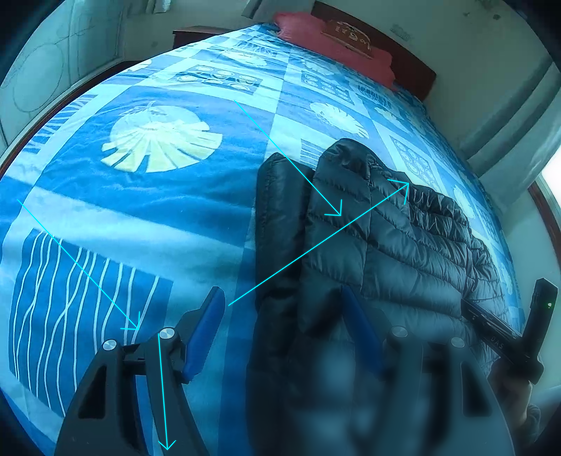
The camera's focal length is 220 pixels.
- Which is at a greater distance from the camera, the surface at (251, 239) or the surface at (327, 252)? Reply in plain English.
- The surface at (251, 239), by depth.
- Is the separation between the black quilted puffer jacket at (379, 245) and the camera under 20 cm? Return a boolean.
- True
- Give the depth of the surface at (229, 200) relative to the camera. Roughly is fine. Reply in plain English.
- Close to 19 cm.
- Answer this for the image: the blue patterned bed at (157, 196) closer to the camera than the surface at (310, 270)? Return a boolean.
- False
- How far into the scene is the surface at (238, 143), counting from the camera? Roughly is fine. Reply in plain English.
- Roughly 23 cm from the viewpoint.
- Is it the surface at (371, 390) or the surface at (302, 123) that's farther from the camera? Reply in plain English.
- It's the surface at (302, 123).
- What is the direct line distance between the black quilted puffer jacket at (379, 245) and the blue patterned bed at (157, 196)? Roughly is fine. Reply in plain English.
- It's about 18 cm.
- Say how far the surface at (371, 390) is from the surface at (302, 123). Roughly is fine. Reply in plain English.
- Looks like 34 cm.
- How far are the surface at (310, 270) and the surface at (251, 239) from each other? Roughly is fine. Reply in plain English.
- I'd say 7 cm.
